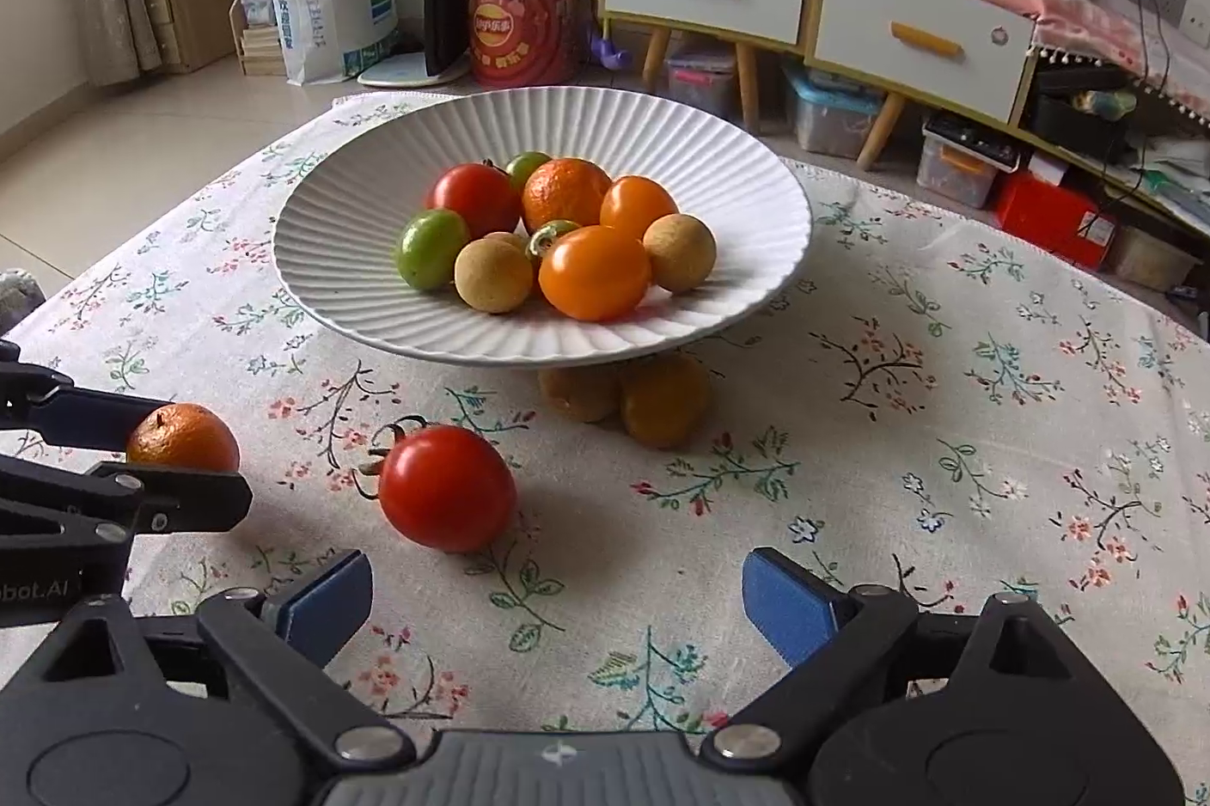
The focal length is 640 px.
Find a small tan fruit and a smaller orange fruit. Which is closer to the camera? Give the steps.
Small tan fruit: at (679, 244), depth ≈ 19.7 cm
Smaller orange fruit: at (636, 202), depth ≈ 21.7 cm
Depths: 19.7 < 21.7
Closer: small tan fruit
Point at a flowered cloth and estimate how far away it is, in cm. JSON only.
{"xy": [950, 418], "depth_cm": 20.8}
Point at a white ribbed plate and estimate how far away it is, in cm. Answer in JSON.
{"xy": [339, 225], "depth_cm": 24.3}
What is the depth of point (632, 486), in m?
0.19
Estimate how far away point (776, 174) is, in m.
0.24
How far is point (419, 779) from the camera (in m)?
0.05
